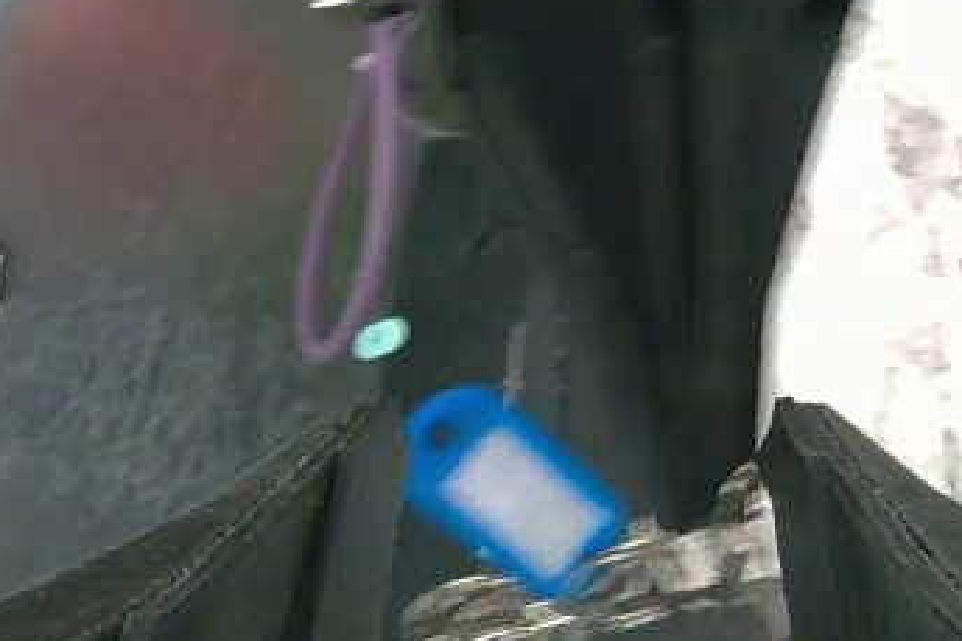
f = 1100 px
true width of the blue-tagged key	24 millimetres
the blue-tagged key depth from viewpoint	183 millimetres
